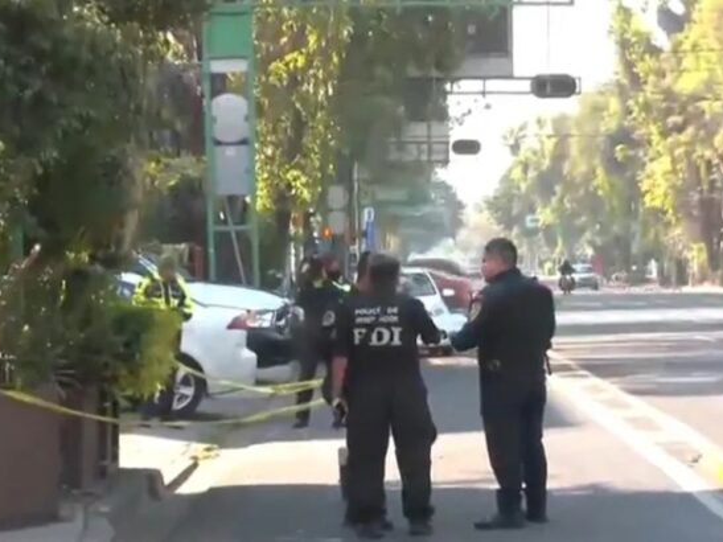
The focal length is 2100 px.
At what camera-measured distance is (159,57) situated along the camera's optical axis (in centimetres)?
1284

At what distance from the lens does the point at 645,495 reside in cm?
1415

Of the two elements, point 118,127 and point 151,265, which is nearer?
point 118,127

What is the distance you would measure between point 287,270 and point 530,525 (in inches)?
1150

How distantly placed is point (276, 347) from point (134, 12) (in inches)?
421

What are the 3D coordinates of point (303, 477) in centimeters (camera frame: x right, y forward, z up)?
(-44, 1579, -156)

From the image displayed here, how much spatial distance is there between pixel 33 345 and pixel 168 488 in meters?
3.63

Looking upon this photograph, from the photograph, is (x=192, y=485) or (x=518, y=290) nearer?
(x=518, y=290)

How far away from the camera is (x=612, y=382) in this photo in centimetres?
2569

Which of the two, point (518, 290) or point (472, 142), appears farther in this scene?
point (472, 142)

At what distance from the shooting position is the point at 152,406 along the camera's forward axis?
1968 cm

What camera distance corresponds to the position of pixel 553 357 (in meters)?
32.0

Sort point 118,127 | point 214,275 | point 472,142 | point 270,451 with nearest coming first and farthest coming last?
point 118,127 < point 270,451 < point 214,275 < point 472,142

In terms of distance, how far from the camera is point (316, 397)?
2086 centimetres

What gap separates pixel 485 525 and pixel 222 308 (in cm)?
893

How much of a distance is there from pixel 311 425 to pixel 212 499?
6020mm

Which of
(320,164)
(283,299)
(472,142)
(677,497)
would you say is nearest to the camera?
(677,497)

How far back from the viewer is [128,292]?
1727cm

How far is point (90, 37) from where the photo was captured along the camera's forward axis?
11.4m

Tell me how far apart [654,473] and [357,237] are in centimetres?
4013

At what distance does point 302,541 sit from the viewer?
40.4 ft

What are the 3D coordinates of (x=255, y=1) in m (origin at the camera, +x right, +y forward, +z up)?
(-1.59, 31.55, 4.05)

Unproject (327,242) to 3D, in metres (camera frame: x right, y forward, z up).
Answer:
(-0.76, 46.23, 0.63)
